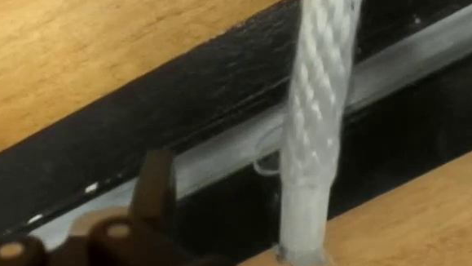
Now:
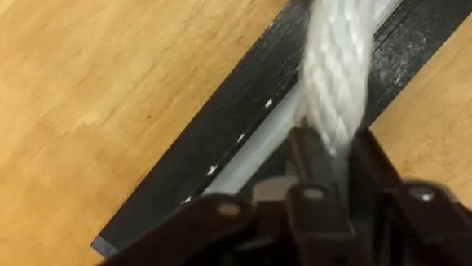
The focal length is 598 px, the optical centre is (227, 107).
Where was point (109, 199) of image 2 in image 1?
out of view
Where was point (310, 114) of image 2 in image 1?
moved
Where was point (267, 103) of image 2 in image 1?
[90, 185]
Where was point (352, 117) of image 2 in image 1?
moved
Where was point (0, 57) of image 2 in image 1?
out of view
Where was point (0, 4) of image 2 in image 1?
out of view
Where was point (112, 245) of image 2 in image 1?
out of view
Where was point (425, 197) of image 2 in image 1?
on the gripper
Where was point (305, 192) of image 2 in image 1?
on the gripper
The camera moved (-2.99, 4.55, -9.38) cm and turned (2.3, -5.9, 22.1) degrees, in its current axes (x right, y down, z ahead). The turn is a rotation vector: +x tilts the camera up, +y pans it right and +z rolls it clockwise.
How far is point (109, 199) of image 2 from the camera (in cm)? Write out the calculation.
Same point in image 1: out of view, so can't triangulate
Depth by eye ≈ 36.3 cm
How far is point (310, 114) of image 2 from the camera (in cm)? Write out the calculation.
Same point in image 1: it moved, so can't triangulate
Depth by eye ≈ 16.6 cm
